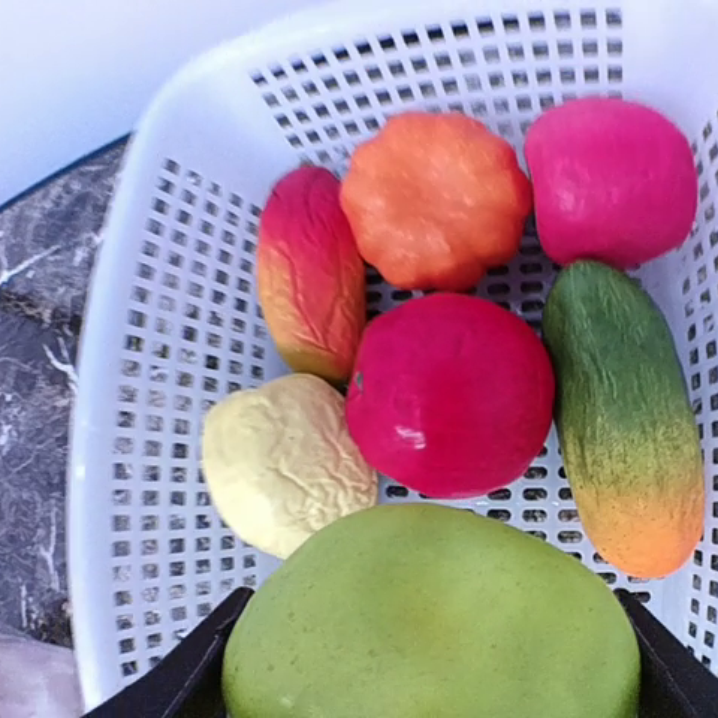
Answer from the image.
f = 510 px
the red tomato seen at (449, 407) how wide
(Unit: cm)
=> Approximately 7.2cm
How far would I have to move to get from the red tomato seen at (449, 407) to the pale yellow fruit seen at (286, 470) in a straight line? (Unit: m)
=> Approximately 0.064m
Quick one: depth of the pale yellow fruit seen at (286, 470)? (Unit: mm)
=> Approximately 177mm
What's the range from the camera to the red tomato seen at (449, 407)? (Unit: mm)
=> Approximately 164mm
